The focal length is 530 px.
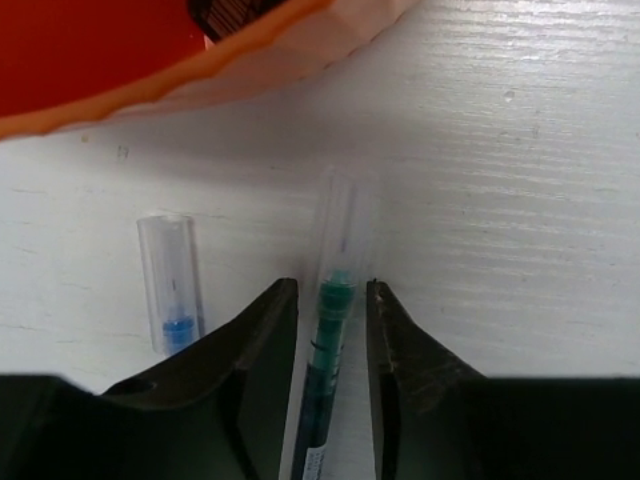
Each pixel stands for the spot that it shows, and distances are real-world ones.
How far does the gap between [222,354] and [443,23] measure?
9.5cm

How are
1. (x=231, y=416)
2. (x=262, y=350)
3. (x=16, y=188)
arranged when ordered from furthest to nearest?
(x=16, y=188) > (x=262, y=350) > (x=231, y=416)

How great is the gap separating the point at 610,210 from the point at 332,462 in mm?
114

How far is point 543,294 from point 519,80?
5.8 cm

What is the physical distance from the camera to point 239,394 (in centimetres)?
8.2

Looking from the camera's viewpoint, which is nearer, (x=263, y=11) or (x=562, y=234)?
(x=263, y=11)

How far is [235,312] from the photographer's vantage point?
0.16 m

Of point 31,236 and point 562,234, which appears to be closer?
point 562,234

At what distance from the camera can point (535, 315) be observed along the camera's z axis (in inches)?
5.71

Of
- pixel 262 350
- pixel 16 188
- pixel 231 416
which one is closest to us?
pixel 231 416

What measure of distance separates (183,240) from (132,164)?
0.085 ft

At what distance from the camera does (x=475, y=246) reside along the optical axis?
0.14 m

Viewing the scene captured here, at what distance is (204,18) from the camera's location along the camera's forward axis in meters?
0.10

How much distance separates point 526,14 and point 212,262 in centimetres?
10.7

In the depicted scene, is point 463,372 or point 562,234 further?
point 562,234

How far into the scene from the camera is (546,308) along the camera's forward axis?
0.473ft

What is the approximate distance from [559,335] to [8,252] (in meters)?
0.17

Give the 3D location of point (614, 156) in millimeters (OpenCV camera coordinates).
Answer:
(76, -21, 130)

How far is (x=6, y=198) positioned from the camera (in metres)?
0.16

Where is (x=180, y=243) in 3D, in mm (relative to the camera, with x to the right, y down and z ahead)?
(-41, 1, 156)

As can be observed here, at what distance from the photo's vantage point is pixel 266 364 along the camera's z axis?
0.10m

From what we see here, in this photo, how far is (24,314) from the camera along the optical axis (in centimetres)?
17.2

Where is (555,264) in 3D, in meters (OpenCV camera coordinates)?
(0.065, 0.007, 0.140)
